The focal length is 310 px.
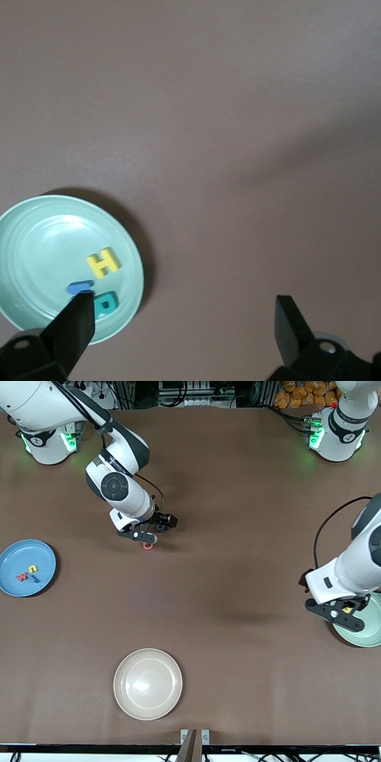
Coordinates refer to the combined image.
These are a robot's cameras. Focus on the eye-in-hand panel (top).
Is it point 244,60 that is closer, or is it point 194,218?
point 244,60

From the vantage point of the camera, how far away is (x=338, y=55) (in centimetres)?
32.8

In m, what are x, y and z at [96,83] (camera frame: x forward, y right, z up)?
(0.359, -0.108, 0.124)

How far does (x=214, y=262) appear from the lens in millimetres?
385

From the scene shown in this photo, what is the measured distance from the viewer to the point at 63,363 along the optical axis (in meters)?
0.120

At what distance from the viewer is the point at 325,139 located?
1.133 ft

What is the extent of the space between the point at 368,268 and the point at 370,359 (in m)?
0.129

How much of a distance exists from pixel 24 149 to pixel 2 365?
33.5 centimetres

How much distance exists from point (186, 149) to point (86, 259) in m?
0.190

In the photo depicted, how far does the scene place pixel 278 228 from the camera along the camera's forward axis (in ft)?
1.214

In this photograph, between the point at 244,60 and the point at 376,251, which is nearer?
the point at 244,60

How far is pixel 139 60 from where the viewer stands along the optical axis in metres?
0.350

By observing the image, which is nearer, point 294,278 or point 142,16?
point 142,16

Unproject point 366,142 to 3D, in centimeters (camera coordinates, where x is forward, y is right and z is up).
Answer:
(34.1, 20.1, 5.5)

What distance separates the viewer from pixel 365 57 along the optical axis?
12.82 inches

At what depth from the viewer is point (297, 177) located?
356 millimetres

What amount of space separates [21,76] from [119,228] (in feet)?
0.689

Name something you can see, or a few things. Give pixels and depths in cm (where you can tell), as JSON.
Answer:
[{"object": "teal letter", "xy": [107, 302], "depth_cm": 40.7}, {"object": "mint green plate", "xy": [27, 263], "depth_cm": 40.7}, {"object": "blue letter", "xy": [78, 288]}]
